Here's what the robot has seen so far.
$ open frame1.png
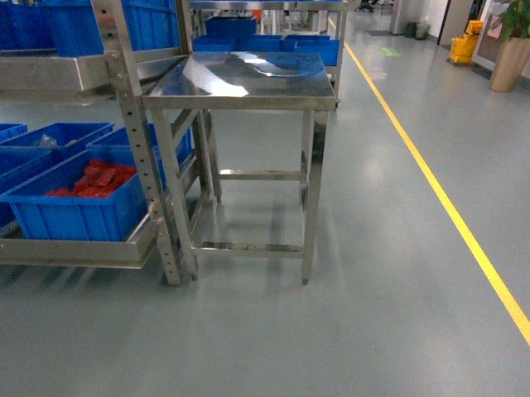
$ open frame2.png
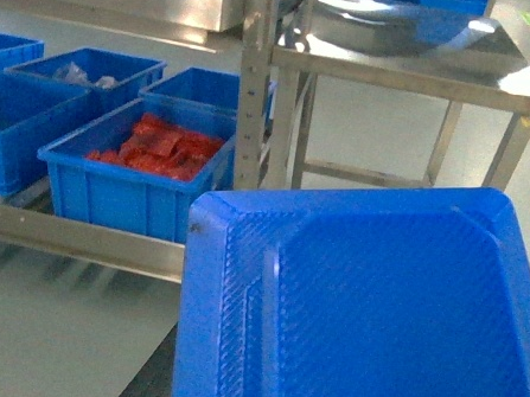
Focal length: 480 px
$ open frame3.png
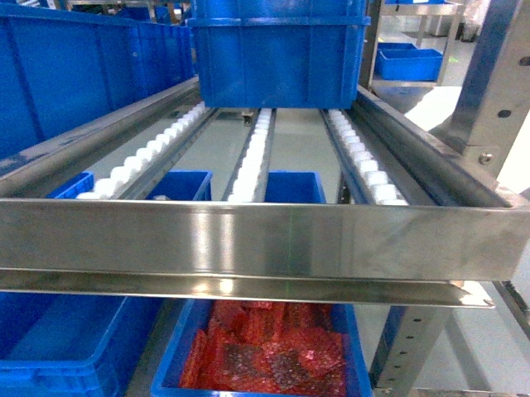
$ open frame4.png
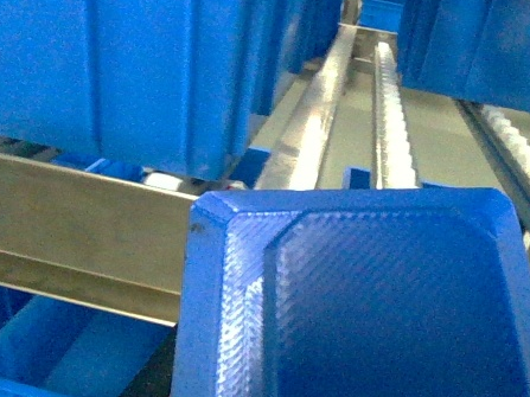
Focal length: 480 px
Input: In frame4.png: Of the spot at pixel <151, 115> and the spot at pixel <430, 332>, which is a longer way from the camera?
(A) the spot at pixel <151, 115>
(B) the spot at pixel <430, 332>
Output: (A)
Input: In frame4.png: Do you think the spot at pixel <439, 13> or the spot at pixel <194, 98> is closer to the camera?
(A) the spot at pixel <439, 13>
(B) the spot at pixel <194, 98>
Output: (B)
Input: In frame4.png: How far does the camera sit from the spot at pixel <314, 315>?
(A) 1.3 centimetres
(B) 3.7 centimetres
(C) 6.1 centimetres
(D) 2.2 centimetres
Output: (C)
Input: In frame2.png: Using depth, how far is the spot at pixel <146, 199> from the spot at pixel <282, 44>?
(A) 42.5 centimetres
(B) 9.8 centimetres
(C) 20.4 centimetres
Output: (A)
